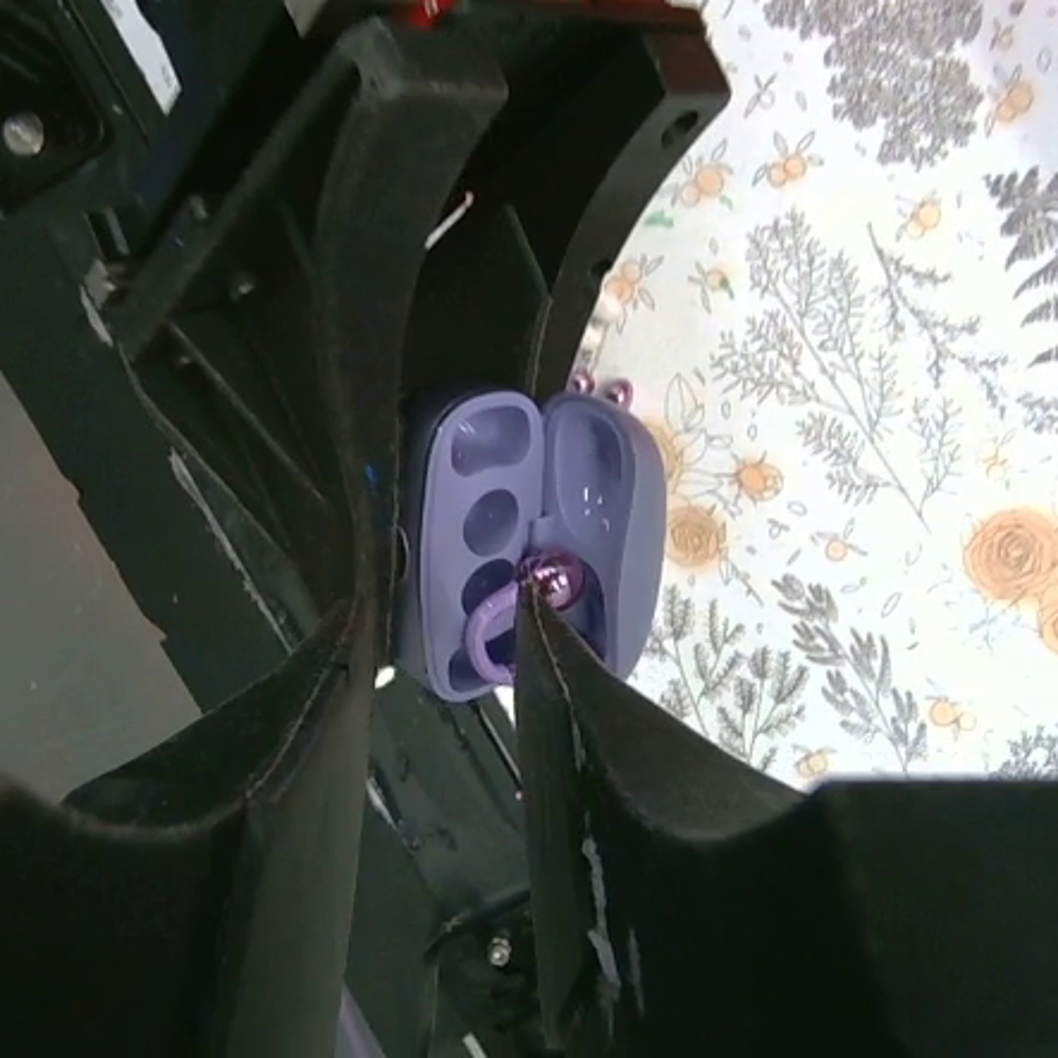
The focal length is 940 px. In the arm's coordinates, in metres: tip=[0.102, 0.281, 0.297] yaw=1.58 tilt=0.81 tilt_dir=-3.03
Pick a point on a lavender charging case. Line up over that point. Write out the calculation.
Lavender charging case: pixel (512, 478)
Spot straight below the gripper: (461, 589)
Gap right in the image ~ 0.009 m
Gap up in the image ~ 0.021 m
Image right, in the arm's axes = (cos(yaw), sin(yaw)) = (cos(1.58), sin(1.58)) = (-0.009, 1.000)
Image up, in the arm's axes = (-sin(yaw), cos(yaw)) = (-1.000, -0.009)
Move = gap right * image right + gap up * image up = 0.009 * (-0.009, 1.000) + 0.021 * (-1.000, -0.009) = (-0.021, 0.009) m
Target = tip + move = (0.102, 0.281) + (-0.021, 0.009) = (0.081, 0.290) m
Length of the move = sqrt((-0.021)**2 + 0.009**2) = 0.023 m
Lined up to begin with (within 0.02 m)? 0.023 >= 0.02, so no
